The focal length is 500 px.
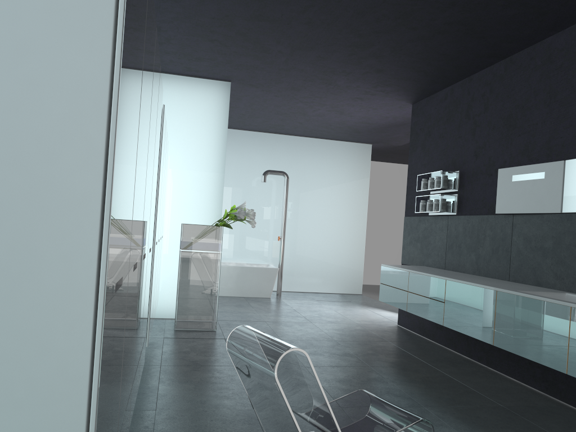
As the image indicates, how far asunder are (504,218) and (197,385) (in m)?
3.97

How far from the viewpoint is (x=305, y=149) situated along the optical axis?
12120 mm

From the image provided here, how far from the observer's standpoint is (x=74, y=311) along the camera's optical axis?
4.41 feet

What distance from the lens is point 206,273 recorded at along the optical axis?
23.1 ft

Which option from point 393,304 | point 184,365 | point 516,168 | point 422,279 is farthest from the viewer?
point 393,304

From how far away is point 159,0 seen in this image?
17.0 ft

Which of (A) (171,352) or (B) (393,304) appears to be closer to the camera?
(A) (171,352)

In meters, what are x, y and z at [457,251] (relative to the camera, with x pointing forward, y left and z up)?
(6.87, -2.33, -0.33)

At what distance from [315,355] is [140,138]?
4.48 m

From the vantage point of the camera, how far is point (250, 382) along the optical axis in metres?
3.09

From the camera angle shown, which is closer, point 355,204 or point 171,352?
point 171,352

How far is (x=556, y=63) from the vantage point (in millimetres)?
5290

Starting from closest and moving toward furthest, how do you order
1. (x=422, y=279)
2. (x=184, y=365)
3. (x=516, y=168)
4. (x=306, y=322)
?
(x=184, y=365)
(x=516, y=168)
(x=422, y=279)
(x=306, y=322)

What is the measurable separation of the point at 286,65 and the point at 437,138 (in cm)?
257

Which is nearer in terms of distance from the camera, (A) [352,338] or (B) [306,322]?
(A) [352,338]

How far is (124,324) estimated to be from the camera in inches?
78.1

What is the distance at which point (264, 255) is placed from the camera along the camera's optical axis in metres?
11.9

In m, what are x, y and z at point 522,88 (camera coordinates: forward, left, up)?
(5.79, -2.72, 1.61)

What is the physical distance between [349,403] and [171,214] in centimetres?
492

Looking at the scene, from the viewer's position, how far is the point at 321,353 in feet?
20.3

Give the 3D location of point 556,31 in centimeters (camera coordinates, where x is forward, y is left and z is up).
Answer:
(525, -283, 206)

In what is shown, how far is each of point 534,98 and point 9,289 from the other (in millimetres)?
5737

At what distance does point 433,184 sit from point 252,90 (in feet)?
11.0
